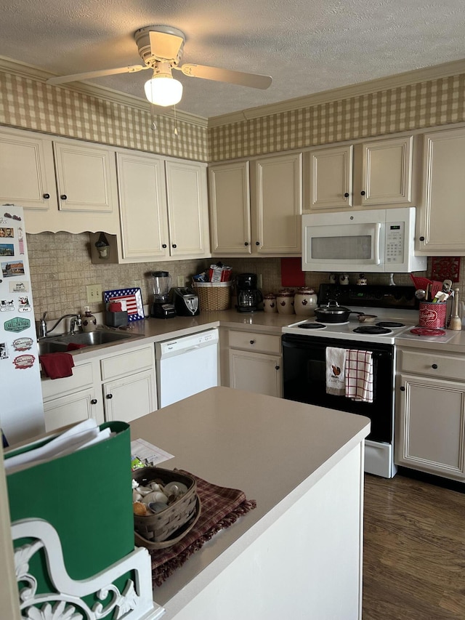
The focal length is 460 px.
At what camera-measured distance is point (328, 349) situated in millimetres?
2912

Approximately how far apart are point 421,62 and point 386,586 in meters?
2.74

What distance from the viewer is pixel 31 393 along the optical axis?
2.24 metres

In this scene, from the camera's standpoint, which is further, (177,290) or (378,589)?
(177,290)

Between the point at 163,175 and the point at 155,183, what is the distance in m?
0.12

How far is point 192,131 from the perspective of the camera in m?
3.67

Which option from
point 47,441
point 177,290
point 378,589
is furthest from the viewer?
point 177,290

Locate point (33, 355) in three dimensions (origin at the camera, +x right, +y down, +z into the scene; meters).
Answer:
(-0.97, 0.22, 2.23)

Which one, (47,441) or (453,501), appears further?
(453,501)

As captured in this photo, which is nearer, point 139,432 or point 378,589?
point 139,432

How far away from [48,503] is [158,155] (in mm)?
3189

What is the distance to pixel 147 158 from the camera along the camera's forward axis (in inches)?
131

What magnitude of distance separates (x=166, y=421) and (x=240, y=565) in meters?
0.64

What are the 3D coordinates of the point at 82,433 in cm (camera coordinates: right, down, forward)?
(-22, 18, 67)

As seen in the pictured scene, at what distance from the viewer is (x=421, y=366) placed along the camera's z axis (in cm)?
268

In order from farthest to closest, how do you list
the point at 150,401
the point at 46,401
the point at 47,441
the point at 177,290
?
1. the point at 177,290
2. the point at 150,401
3. the point at 46,401
4. the point at 47,441

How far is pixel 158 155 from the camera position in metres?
3.42

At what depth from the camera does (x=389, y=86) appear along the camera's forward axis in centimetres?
289

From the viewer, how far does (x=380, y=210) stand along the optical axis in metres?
2.98

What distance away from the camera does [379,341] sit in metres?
2.75

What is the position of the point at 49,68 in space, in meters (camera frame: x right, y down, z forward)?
(-1.02, -1.35, 2.55)

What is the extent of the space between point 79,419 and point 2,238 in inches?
43.5

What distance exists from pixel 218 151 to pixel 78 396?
227cm
